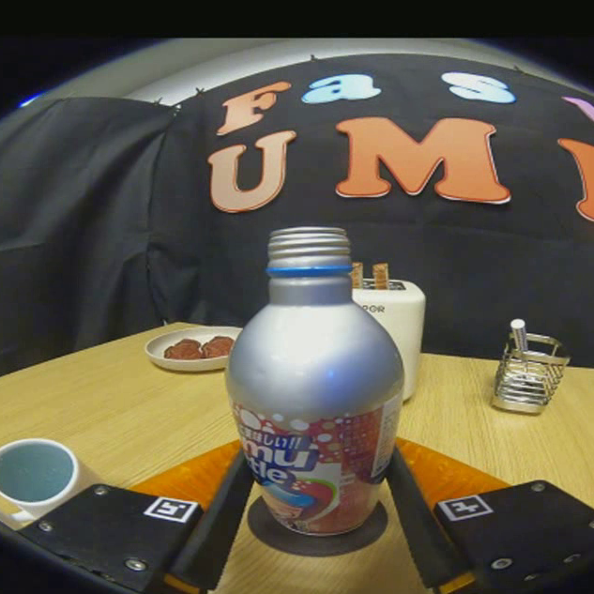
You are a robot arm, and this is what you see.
[INFO] the silver bottle grip opening: 6 cm
[INFO] nearest to cam (the orange mat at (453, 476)|the wooden table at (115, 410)): The orange mat
[INFO] Euclidean the wooden table–the silver bottle at (314, 401): 36 cm
[INFO] camera range to the silver bottle: 9 cm
